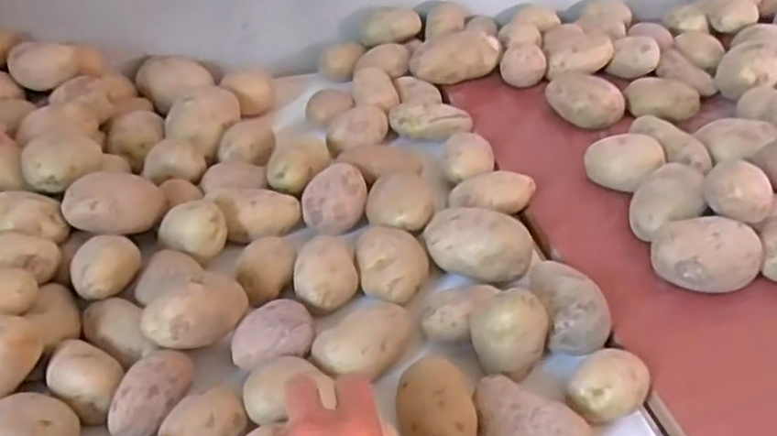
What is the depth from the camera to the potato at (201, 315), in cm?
50.6
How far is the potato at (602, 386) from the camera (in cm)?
49.4
